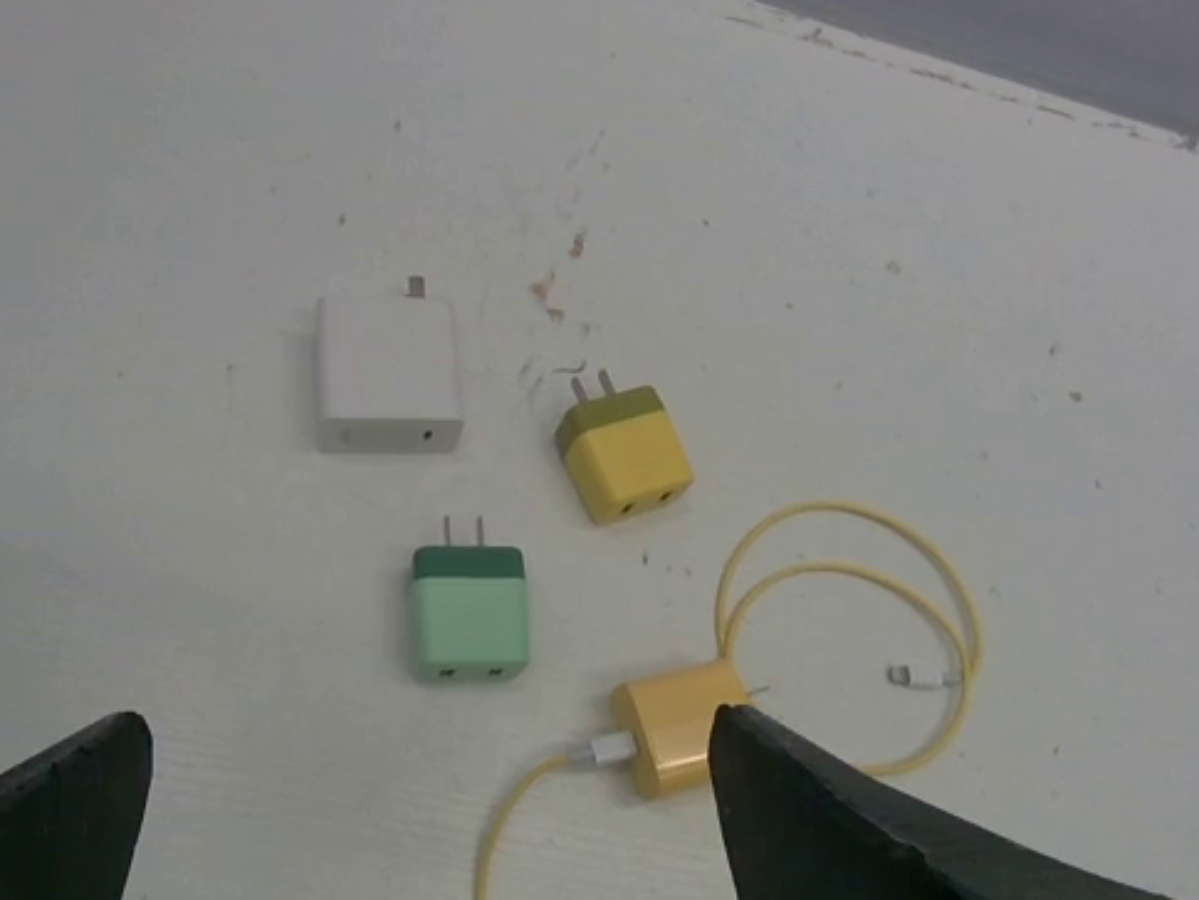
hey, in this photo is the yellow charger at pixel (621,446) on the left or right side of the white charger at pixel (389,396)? right
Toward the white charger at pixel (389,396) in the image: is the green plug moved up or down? up
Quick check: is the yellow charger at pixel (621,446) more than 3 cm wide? Yes.
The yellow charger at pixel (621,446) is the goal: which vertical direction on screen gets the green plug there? up
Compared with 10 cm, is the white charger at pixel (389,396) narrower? Yes.
